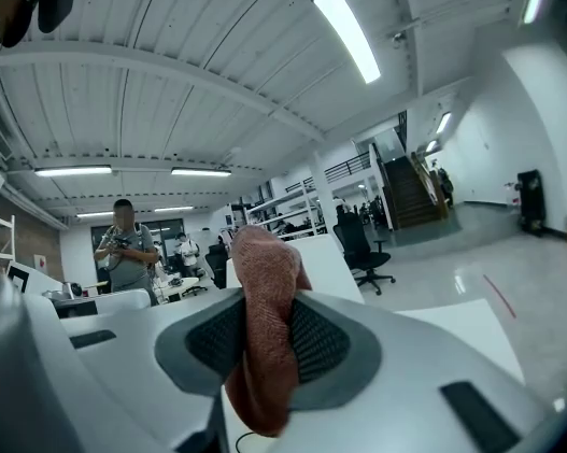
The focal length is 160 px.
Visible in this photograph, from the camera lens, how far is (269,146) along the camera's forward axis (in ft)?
10.468

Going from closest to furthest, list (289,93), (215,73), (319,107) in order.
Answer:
(215,73) → (289,93) → (319,107)

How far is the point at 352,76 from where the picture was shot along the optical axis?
1.616 meters

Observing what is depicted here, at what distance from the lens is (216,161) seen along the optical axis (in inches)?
126.24

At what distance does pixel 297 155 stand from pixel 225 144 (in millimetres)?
1683

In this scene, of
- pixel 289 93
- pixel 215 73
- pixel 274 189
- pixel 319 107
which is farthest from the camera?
pixel 274 189

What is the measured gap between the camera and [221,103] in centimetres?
168.3

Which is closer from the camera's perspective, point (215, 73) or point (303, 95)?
point (215, 73)

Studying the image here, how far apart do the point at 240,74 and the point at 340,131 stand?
2.262 meters

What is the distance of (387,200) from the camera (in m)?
4.197

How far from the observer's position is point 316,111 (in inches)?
91.43

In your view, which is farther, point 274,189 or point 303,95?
point 274,189

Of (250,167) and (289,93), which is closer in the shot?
(289,93)

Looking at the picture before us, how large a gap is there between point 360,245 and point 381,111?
7.966 ft

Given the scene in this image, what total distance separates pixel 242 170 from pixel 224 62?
9.109 ft

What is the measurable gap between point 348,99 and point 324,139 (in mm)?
1003

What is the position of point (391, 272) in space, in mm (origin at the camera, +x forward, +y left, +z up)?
(2347, -1710, -759)

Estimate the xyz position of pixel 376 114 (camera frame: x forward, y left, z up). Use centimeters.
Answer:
(238.3, -175.1, 200.0)

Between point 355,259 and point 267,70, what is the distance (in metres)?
2.630

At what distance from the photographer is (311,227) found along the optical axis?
11.003ft

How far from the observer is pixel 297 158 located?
11.779 ft

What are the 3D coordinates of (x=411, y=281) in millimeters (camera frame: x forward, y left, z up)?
(1900, -1742, -776)

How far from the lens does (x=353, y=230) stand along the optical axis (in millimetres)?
2416
